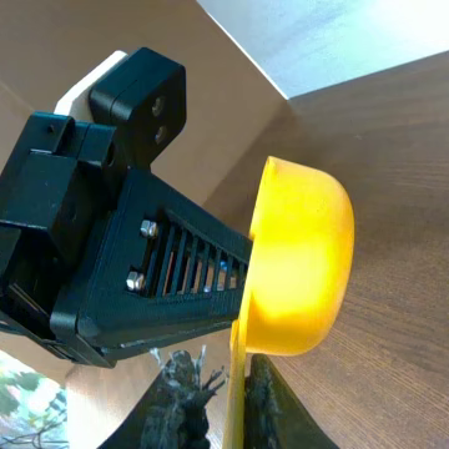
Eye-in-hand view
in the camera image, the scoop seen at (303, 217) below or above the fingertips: above
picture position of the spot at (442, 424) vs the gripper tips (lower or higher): lower
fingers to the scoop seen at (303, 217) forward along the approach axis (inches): 1.3
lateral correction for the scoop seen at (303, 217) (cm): 2.2 to the right
